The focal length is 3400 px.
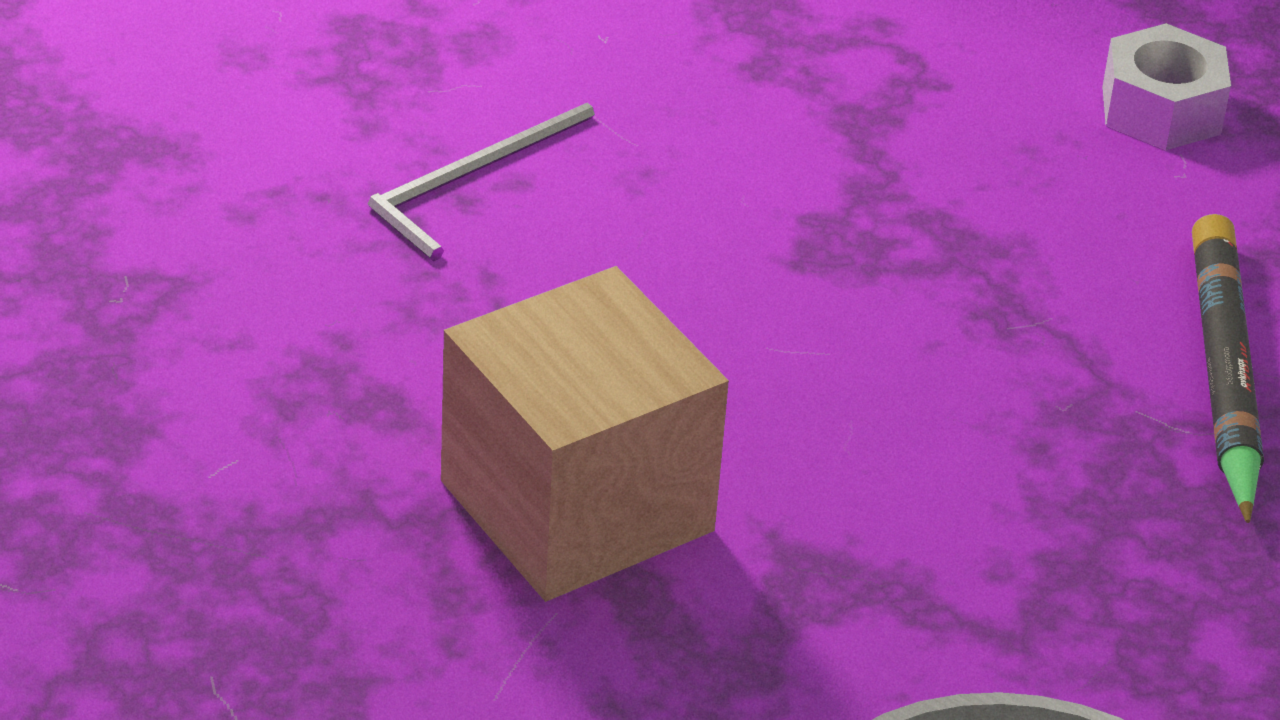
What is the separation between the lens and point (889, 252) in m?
0.90

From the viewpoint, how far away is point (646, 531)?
31.40 inches

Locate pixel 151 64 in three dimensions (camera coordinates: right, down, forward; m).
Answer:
(-0.136, -0.082, 0.943)

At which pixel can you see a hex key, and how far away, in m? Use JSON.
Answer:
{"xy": [463, 169], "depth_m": 0.909}

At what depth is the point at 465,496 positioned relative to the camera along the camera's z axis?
81.1 cm

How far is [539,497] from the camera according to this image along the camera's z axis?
77.5 centimetres

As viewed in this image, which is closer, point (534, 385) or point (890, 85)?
point (534, 385)

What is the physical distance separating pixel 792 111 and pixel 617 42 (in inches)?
2.24

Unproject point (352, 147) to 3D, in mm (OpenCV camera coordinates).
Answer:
(-78, -57, 919)

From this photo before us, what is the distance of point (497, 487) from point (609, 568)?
0.03 metres

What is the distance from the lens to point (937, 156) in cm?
93.0

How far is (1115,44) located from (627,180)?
145 millimetres

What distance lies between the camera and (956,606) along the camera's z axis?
798 mm

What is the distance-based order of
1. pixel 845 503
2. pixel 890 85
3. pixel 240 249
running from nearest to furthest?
pixel 845 503
pixel 240 249
pixel 890 85

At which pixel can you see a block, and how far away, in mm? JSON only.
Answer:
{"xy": [581, 431], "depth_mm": 766}

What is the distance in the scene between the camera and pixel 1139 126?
93.7 centimetres

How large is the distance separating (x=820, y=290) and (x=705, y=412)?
0.11 meters

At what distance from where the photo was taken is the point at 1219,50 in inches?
37.22

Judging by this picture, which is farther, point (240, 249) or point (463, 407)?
point (240, 249)
